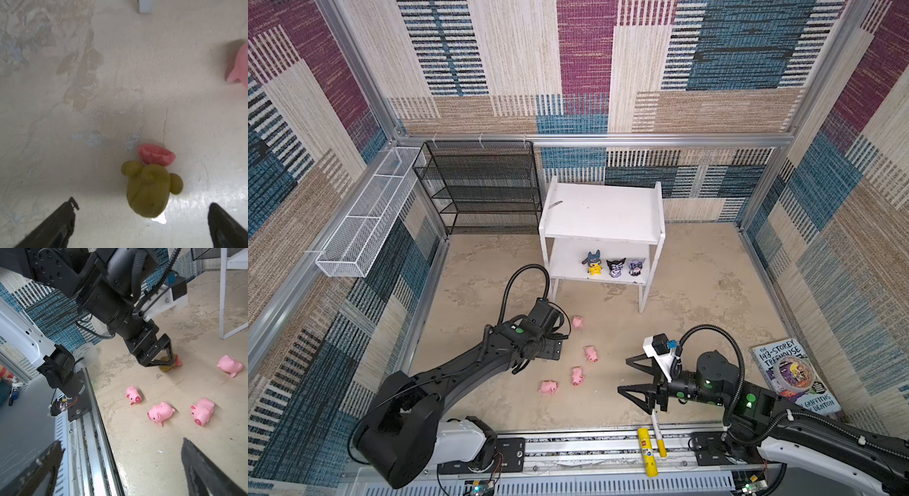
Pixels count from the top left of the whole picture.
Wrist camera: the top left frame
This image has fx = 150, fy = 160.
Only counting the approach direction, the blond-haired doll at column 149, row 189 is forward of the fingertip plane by 1.7 centimetres.
